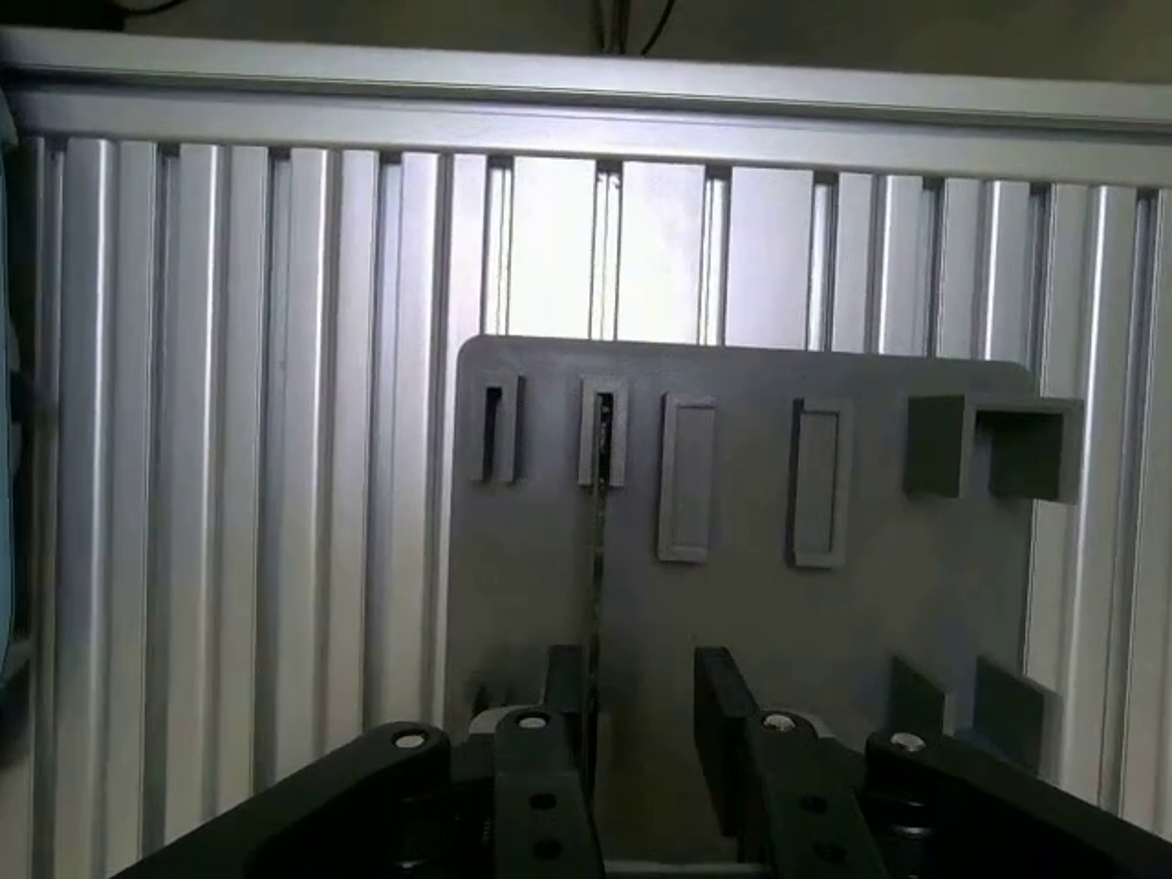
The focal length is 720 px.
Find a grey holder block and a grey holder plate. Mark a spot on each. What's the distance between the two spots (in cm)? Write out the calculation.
Grey holder block: at (1031, 434), depth ≈ 23.7 cm
Grey holder plate: at (795, 530), depth ≈ 25.0 cm
Offset across the image ≈ 8.2 cm
Depth offset = 25.0 - 23.7 = 1.3 cm
Total distance = sqrt(offset across the image^2 + depth offset^2) = sqrt(8.2^2 + 1.3^2) = 8.3 cm
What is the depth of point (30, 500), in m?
0.260
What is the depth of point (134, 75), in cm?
25.7
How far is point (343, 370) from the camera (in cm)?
26.2
